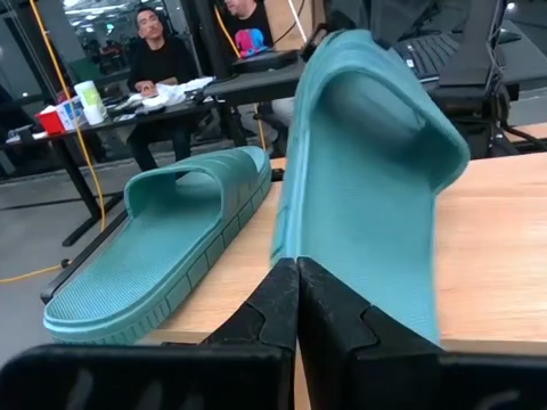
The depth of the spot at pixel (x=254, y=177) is 340 mm.
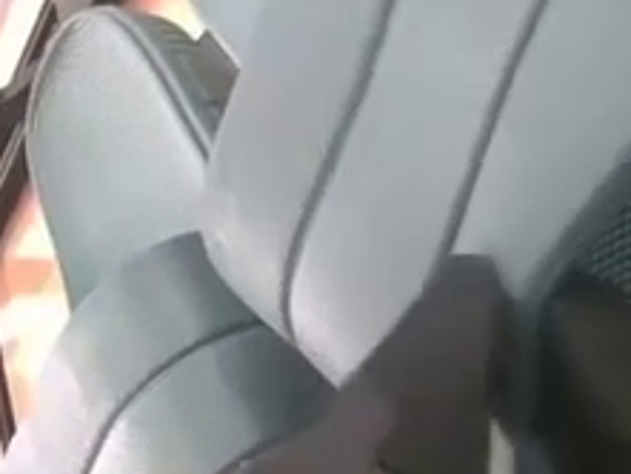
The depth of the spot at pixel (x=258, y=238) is 149 mm.
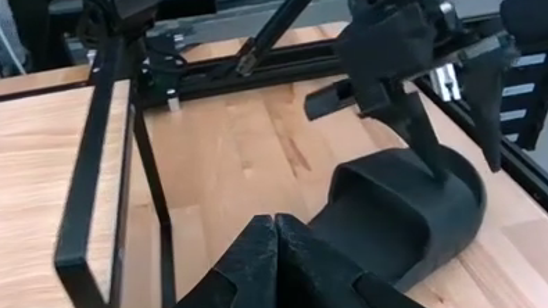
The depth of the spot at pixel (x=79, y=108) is 274 mm.
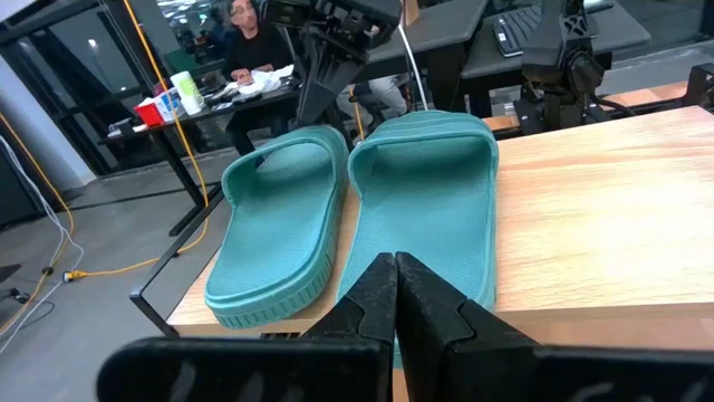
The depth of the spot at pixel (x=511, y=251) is 219 mm.
